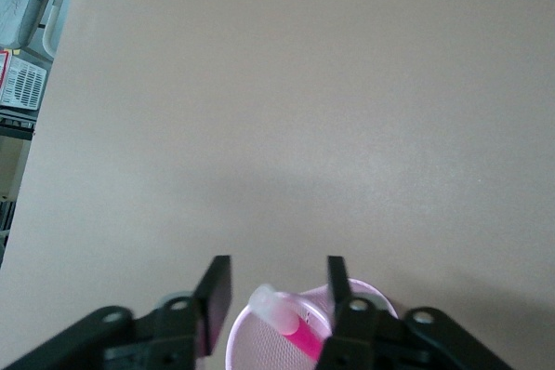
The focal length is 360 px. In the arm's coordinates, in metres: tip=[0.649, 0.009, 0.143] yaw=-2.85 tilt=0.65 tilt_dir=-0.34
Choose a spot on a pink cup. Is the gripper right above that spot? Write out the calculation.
Pink cup: pixel (244, 345)
Where the gripper would land: (382, 274)
Gap right in the picture ~ -0.076 m
Gap up in the picture ~ -0.044 m
Picture right, in the arm's axes = (cos(yaw), sin(yaw)) = (cos(-2.85), sin(-2.85)) = (-0.958, -0.287)
Picture up, in the arm's axes = (-sin(yaw), cos(yaw)) = (0.287, -0.958)
Move = gap right * picture right + gap up * picture up = -0.076 * (-0.958, -0.287) + (-0.044) * (0.287, -0.958) = (0.060, 0.064) m
New position = tip + move = (0.649, 0.009) + (0.060, 0.064) = (0.709, 0.073) m
Length of the move = sqrt(0.060**2 + 0.064**2) = 0.088 m
Lined up (within 0.02 m)? 0.088 >= 0.02, so no
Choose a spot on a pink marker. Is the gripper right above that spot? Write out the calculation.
Pink marker: pixel (286, 323)
Where the gripper would land: (382, 274)
Gap right in the picture ~ -0.028 m
Gap up in the picture ~ -0.023 m
Picture right, in the arm's axes = (cos(yaw), sin(yaw)) = (cos(-2.85), sin(-2.85)) = (-0.958, -0.287)
Picture up, in the arm's axes = (-sin(yaw), cos(yaw)) = (0.287, -0.958)
Move = gap right * picture right + gap up * picture up = -0.028 * (-0.958, -0.287) + (-0.023) * (0.287, -0.958) = (0.020, 0.030) m
New position = tip + move = (0.649, 0.009) + (0.020, 0.030) = (0.669, 0.039) m
Length of the move = sqrt(0.020**2 + 0.030**2) = 0.036 m
Lined up (within 0.02 m)? 0.036 >= 0.02, so no
